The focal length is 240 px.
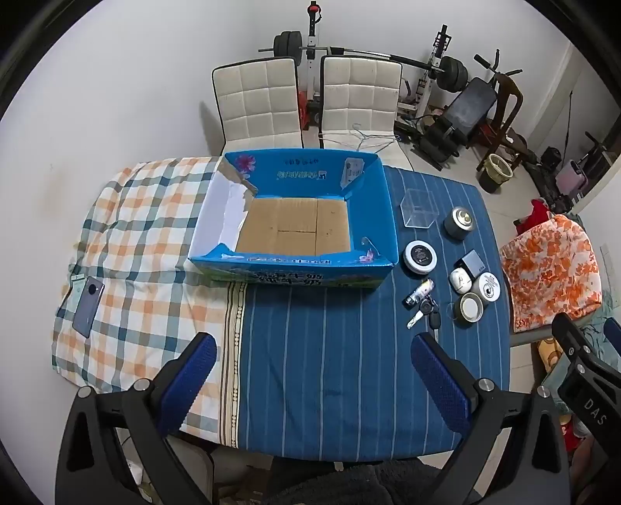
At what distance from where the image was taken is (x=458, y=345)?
405 mm

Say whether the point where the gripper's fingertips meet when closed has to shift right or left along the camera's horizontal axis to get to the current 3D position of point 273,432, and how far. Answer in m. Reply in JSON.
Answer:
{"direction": "left", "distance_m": 0.068}

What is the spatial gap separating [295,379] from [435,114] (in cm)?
220.0

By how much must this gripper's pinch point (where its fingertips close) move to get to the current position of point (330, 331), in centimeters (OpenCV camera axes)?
(3.3, 8.7, 29.0)

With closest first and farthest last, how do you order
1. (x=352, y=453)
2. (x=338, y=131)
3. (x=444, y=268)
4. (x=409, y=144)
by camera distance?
(x=352, y=453)
(x=444, y=268)
(x=338, y=131)
(x=409, y=144)

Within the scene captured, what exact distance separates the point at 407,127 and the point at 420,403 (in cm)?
198.9

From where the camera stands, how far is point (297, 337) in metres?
0.416

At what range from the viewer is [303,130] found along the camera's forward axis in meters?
1.673

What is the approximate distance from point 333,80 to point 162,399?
121.2 centimetres

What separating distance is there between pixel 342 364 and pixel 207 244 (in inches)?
13.02

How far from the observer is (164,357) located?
39.1 cm

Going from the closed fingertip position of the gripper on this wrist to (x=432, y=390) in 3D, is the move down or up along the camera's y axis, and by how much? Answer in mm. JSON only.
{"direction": "down", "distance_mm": 23}

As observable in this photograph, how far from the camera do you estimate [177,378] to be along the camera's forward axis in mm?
77

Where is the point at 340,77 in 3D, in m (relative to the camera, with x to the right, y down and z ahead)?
(0.133, -0.865, 0.849)

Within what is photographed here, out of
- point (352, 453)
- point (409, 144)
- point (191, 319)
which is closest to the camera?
point (352, 453)

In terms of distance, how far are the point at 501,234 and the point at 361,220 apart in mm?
1613

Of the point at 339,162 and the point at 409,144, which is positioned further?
the point at 409,144

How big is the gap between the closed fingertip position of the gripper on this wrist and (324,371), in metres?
0.304

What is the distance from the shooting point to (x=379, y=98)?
0.948 m

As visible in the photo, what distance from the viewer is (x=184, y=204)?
535 millimetres

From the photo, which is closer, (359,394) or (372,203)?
(359,394)

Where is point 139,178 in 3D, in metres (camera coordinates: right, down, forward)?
(-0.533, -0.267, 0.560)

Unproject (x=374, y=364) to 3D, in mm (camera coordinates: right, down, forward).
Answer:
(112, 180, 396)

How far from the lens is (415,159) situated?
1.632m

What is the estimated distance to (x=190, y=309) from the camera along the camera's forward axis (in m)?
0.431

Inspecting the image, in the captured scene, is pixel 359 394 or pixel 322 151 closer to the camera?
pixel 359 394

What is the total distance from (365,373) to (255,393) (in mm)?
200
